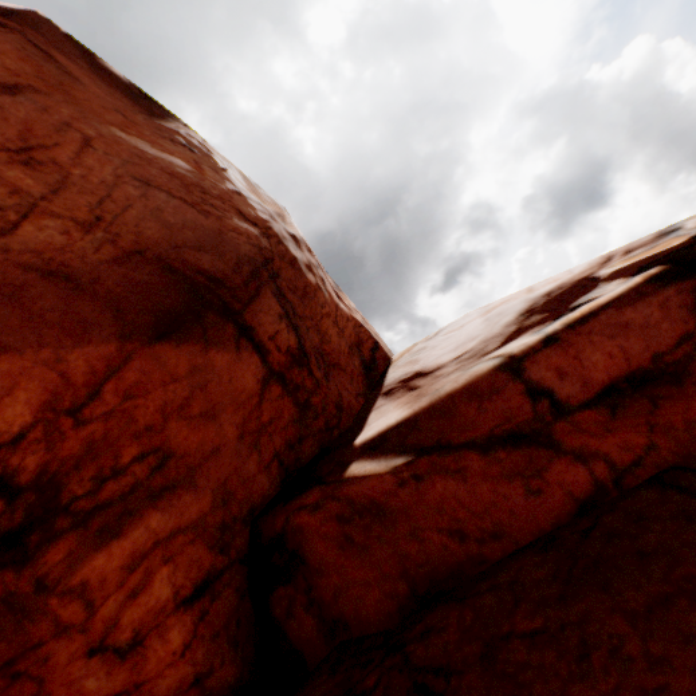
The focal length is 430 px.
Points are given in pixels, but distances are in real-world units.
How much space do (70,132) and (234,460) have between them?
5.28m

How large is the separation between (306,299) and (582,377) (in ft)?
15.1

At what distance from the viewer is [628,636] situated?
3575 mm

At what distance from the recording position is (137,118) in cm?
764

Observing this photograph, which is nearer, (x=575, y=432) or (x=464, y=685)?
(x=464, y=685)

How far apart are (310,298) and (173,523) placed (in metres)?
4.36

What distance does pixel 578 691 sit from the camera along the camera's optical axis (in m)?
3.40

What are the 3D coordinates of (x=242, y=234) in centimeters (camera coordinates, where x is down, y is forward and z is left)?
(-181, 668, 166)

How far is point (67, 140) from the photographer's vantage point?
6.02 metres

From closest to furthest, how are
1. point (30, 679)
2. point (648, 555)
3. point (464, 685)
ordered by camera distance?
point (464, 685), point (648, 555), point (30, 679)

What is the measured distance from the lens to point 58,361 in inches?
177

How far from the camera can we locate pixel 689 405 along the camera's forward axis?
5.15 m

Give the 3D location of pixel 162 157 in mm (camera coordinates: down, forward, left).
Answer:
(-3171, 6996, 3063)

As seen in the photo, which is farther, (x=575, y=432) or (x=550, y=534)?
(x=575, y=432)

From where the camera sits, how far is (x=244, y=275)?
20.6 ft

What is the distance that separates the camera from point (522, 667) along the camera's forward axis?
373 centimetres

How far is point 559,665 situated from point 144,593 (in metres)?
3.94

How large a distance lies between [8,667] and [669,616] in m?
5.91

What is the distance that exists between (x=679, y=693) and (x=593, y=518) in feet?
5.74

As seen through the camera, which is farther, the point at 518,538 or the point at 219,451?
the point at 219,451

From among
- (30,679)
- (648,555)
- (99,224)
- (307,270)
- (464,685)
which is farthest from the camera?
(307,270)

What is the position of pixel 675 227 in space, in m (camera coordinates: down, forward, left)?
(-2.16, 7.41, -5.83)

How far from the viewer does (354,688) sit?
421 centimetres
